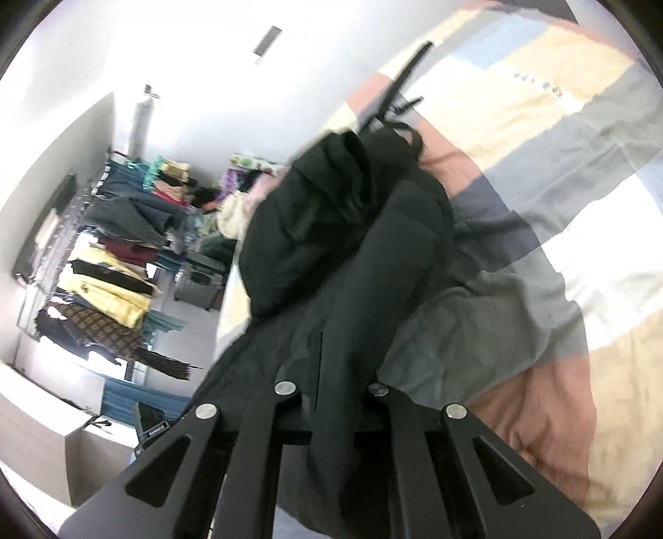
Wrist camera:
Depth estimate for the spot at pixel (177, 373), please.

1.4m.

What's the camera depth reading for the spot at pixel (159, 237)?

1.6m or so.

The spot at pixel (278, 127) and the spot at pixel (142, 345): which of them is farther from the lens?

The spot at pixel (278, 127) is further away.

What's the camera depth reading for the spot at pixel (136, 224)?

Roughly 1.4m.

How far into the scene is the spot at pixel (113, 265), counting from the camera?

About 1.2m from the camera.

